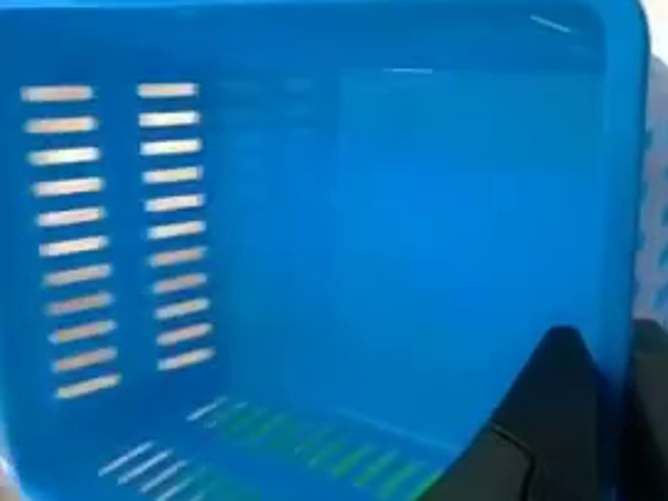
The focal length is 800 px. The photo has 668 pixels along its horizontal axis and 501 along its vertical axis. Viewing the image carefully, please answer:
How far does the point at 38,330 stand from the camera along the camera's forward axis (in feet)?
0.620

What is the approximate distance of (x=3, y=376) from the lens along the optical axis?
185 mm

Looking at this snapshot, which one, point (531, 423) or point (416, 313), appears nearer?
point (531, 423)

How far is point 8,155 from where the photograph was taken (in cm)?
18.1

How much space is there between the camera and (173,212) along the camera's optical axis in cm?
20.6

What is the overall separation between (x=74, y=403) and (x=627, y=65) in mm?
154

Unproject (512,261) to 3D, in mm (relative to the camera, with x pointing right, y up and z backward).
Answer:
(37, -2, -162)

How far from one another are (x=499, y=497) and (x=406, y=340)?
0.119 m

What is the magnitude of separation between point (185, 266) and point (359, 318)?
1.92 inches

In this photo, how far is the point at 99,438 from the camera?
0.648 feet

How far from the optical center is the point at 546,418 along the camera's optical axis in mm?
74

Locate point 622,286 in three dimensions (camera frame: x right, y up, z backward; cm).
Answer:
(3.2, -0.4, -8.6)

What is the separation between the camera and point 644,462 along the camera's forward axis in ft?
0.233

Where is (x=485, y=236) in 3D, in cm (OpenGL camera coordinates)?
(3.2, 0.3, -16.5)

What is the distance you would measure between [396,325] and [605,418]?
9.9 centimetres

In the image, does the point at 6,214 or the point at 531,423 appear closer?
the point at 531,423

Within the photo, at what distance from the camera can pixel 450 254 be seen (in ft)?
0.561

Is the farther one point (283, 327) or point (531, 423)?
point (283, 327)

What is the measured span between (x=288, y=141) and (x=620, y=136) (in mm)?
118

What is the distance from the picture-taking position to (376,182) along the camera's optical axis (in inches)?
7.09
